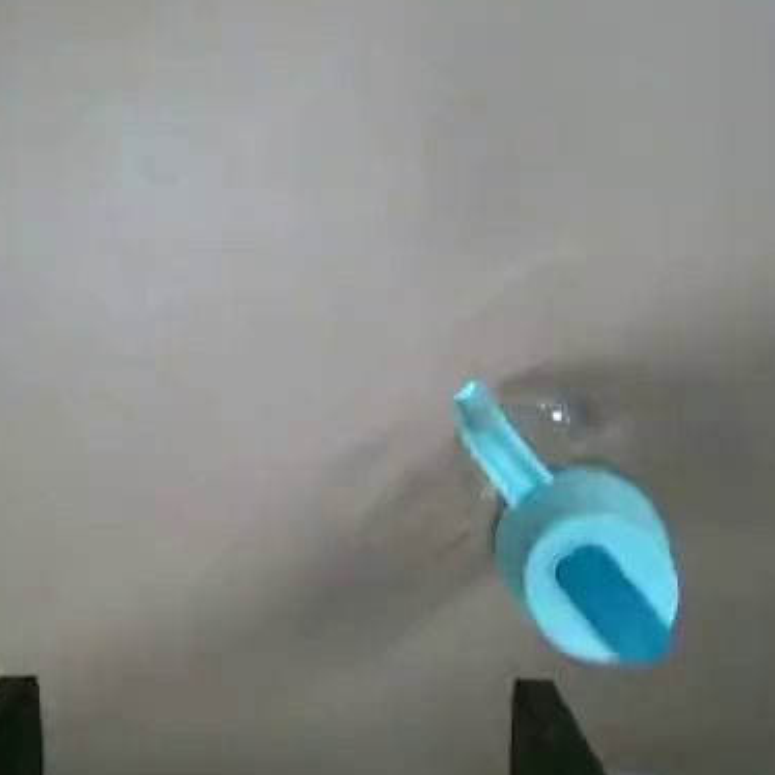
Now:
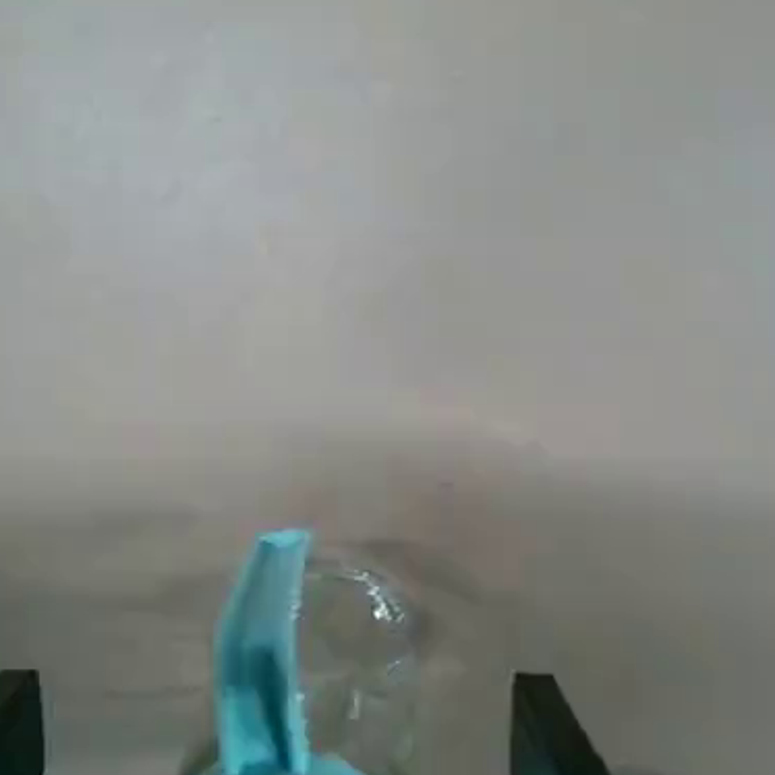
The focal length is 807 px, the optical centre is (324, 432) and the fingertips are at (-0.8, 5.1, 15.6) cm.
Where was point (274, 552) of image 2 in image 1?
[465, 402]
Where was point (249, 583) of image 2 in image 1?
[466, 418]
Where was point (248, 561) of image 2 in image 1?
[456, 412]
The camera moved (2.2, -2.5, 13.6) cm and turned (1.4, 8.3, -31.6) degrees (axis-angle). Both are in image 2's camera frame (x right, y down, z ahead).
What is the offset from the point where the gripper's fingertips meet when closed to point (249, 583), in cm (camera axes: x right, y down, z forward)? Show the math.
Match in image 1: (466, 418)
Lens distortion: small
Without the rotation = (466, 418) rotated by (-1.4, -8.3, 31.6) degrees = (335, 481)
Disparity in y = 481 − 583 = -102 px
Pixels from centre = 481 − 432 = 49 px
Depth = (focal length × move down − pixels from centre × move ahead) / disparity = (807 × (-2.5) − 49 × 13.6) / (-102) = (-2017.5 − 666.4) / (-102) = -2683.9 / (-102) = 26.3 cm
Right of the camera = (x − centre x) × depth / focal length = (249 − 324) × 26.3 / 807 = -2.4 cm
Down from the camera = (y − centre y) × depth / focal length = (583 − 432) × 26.3 / 807 = 4.9 cm
Offset = (right, down, depth) − fingertips = (-2.4, 4.9, 26.3) − (-0.8, 5.1, 15.6) = (-1.6, -0.2, 10.7) cm
Would closing now pinch that exact spot? no
